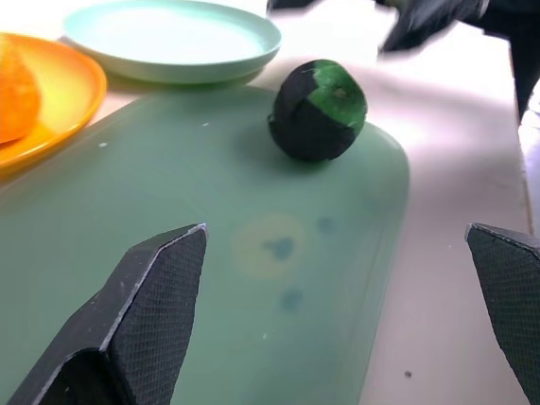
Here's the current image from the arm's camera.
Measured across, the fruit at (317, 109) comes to 6 cm.
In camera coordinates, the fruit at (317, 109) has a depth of 21 cm.
